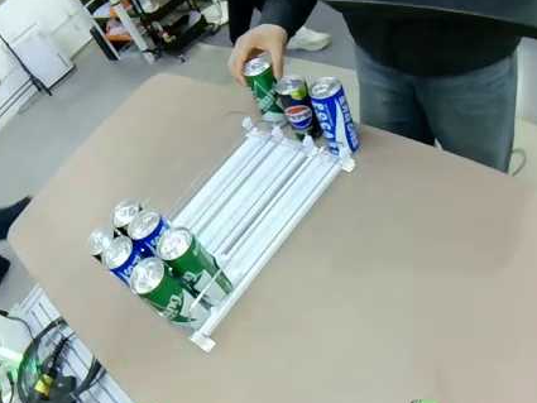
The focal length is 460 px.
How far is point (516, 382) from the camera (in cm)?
48.8
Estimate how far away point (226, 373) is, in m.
0.617
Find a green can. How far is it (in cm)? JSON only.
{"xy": [153, 283], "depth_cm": 55.1}
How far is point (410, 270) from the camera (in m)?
0.608
